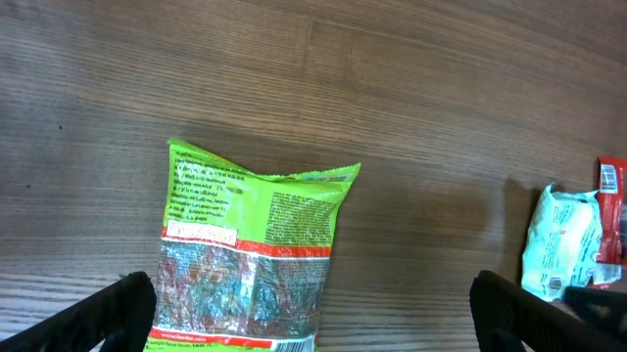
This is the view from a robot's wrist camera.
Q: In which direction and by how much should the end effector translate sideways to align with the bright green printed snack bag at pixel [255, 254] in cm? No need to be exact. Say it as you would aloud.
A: left by four centimetres
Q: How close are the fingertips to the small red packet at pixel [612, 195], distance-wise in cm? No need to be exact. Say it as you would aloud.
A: forty-four centimetres
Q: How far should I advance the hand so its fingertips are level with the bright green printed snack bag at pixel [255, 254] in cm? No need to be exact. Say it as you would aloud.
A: eleven centimetres
